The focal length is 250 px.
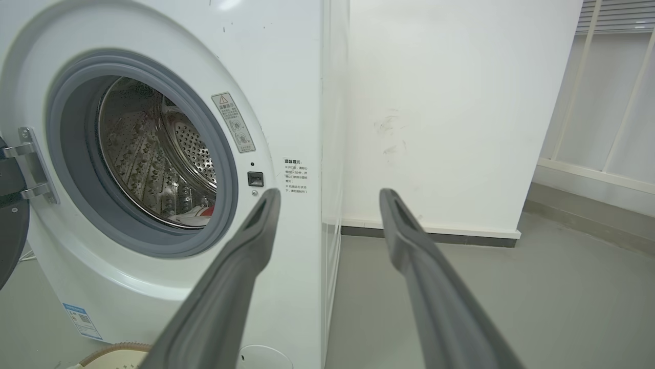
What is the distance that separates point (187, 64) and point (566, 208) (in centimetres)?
160.1

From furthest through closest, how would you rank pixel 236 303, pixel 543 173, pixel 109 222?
pixel 543 173 > pixel 109 222 > pixel 236 303

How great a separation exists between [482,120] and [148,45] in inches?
36.92

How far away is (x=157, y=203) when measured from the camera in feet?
2.286

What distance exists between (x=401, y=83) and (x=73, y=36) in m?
0.814

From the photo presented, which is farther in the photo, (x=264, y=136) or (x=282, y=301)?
(x=282, y=301)

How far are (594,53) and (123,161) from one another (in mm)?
1943

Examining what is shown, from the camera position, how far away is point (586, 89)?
3.775 ft

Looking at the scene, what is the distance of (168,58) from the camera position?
319mm

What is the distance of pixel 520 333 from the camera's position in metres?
0.647

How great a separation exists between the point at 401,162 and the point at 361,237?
356mm

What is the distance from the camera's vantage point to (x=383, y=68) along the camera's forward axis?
842 millimetres

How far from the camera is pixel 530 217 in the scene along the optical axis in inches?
47.13

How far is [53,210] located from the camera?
18.10 inches

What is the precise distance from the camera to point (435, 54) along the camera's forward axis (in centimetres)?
80.4

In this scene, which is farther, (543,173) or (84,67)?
(543,173)

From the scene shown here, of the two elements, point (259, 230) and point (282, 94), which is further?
point (282, 94)

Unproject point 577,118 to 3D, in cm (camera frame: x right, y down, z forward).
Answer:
(127.0, -32.5, 119.8)

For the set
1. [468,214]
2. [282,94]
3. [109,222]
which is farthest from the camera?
[468,214]

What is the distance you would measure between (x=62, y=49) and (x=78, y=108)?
0.341 feet

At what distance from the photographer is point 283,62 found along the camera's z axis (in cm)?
28.6

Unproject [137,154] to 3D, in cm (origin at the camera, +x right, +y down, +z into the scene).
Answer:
(-51.8, -8.0, 68.5)

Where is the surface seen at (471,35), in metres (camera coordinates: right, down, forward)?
(0.460, -0.466, 0.769)
